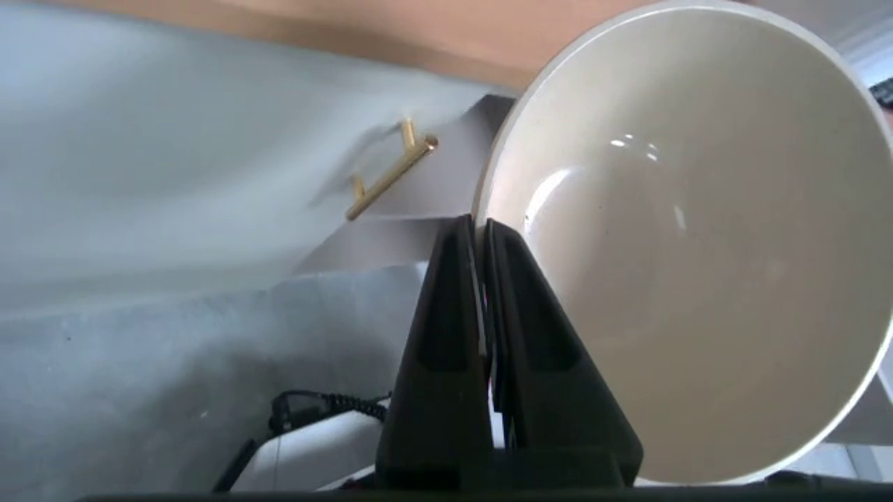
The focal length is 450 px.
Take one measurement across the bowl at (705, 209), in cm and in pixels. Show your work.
True span ≈ 13.7 cm
Edges: (589, 30), (841, 417)
Span in pixels = √((841 - 589)² + (417 - 30)²) = 462 px
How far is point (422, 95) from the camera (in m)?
0.276
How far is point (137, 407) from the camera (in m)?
0.736
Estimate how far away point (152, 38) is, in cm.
16.9
